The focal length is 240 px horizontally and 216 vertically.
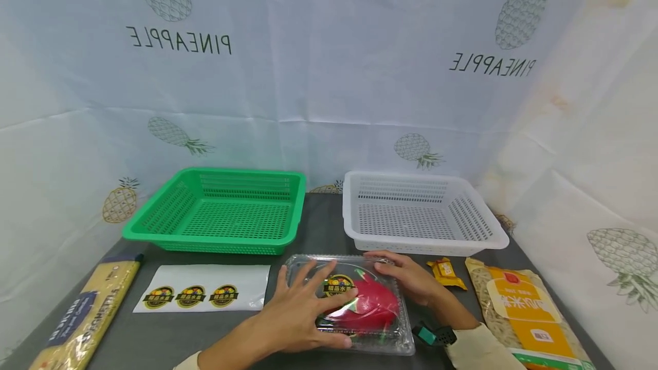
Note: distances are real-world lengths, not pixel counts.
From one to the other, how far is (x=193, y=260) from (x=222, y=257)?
0.06 metres

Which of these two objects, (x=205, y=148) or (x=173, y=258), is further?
(x=205, y=148)

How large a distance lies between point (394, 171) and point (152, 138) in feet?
2.17

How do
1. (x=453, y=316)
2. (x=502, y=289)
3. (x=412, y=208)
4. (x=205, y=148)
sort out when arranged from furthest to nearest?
(x=412, y=208), (x=205, y=148), (x=502, y=289), (x=453, y=316)

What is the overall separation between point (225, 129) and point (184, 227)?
0.969 ft

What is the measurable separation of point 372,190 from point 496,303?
0.39 m

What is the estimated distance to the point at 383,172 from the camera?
2.257 ft

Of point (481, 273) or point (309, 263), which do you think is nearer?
point (309, 263)

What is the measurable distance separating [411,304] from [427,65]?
527 millimetres

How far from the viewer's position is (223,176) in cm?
67.1

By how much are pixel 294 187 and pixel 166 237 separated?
1.002ft

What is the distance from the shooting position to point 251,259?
0.55 metres

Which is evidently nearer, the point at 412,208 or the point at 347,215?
the point at 347,215

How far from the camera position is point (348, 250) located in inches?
22.63

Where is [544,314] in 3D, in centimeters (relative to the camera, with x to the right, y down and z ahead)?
(40.7, 27.3, 44.7)

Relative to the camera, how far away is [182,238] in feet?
1.63

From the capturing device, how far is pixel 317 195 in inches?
29.01

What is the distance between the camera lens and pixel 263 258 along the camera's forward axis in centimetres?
54.8

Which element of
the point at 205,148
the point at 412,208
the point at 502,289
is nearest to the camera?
the point at 502,289

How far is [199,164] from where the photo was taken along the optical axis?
2.221 ft

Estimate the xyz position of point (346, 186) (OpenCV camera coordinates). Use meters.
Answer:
(0.045, 0.006, 0.615)

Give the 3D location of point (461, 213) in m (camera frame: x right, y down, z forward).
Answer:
(0.357, 0.086, 0.641)

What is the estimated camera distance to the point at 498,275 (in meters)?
0.50
